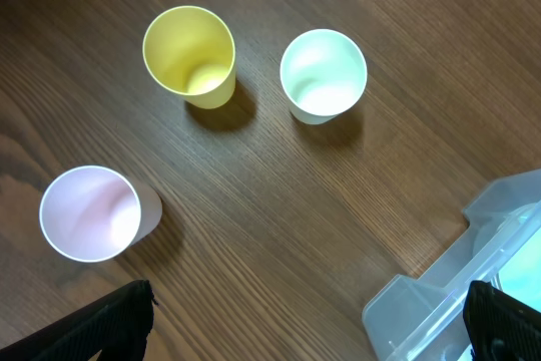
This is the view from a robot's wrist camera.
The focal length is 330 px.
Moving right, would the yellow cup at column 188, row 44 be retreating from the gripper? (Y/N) N
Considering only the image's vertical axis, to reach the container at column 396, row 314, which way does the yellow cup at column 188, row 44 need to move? down
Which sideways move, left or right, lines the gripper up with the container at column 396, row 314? right
